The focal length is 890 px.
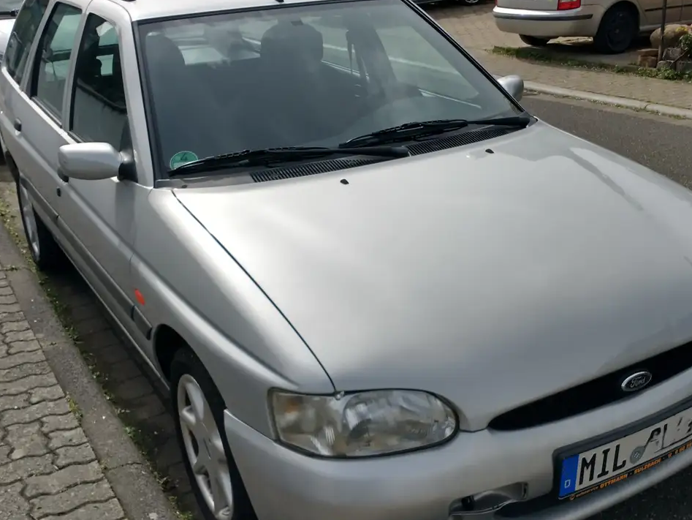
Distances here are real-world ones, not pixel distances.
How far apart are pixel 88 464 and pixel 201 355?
3.54 ft

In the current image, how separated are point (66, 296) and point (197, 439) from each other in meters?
2.54

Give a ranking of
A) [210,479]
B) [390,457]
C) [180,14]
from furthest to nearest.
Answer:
1. [180,14]
2. [210,479]
3. [390,457]

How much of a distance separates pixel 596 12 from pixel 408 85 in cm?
938

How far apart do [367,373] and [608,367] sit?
0.67 metres

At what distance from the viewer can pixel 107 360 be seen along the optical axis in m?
4.46

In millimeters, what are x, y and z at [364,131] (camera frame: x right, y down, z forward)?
(72, -503, 3484)

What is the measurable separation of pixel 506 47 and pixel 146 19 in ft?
35.6

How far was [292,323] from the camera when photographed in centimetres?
243

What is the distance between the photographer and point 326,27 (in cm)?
382

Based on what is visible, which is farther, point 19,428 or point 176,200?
point 19,428

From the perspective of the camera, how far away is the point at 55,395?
13.2 ft

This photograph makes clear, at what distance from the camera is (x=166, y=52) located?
3.52 metres

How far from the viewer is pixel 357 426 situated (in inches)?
90.5

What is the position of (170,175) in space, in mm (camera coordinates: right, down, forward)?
(-625, -299, 3201)

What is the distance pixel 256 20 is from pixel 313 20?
26cm

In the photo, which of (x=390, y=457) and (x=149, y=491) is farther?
(x=149, y=491)

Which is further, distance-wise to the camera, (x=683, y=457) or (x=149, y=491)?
(x=149, y=491)

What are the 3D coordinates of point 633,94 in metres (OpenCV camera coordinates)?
(3.25, -1.86, 9.97)

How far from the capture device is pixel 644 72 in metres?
11.1

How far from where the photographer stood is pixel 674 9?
1275cm

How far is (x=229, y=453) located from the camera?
270 cm

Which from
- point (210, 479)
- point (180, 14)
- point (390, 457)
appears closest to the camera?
point (390, 457)
